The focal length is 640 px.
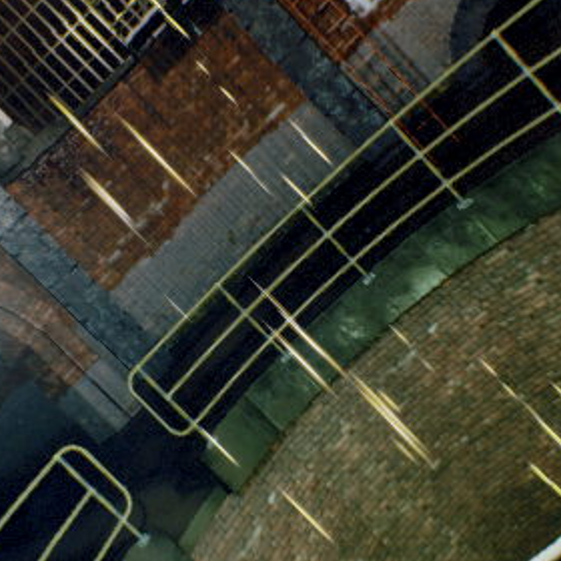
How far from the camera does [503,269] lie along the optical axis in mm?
8198

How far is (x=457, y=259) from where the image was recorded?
26.2ft

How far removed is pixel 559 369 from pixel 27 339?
7943 mm

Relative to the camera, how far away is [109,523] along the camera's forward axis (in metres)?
8.74

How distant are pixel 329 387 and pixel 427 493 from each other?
2.01 m

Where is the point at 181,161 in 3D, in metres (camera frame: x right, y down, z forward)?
(-1.80, -2.09, 11.27)

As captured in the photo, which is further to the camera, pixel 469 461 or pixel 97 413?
pixel 97 413

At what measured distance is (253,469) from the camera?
26.5ft

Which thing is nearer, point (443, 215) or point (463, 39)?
point (443, 215)

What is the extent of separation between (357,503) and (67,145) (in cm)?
751

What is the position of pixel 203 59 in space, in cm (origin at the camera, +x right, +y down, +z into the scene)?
(-137, -378, 1096)

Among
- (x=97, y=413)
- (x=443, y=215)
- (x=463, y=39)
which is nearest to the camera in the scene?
(x=443, y=215)

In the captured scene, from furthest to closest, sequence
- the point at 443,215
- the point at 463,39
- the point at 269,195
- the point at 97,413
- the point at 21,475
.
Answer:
the point at 21,475, the point at 269,195, the point at 97,413, the point at 463,39, the point at 443,215

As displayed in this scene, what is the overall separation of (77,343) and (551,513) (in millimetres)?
7569

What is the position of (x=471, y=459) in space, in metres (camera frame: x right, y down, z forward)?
(2.58, 2.47, 9.01)

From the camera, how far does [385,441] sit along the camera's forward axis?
345 inches

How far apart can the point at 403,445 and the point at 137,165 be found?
21.1 ft

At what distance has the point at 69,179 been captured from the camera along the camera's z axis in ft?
35.8

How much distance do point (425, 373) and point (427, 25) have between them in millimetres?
5338

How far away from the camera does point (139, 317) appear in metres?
11.1

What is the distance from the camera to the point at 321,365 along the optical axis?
27.2 ft

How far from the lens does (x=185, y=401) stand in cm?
978

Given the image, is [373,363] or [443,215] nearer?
[443,215]
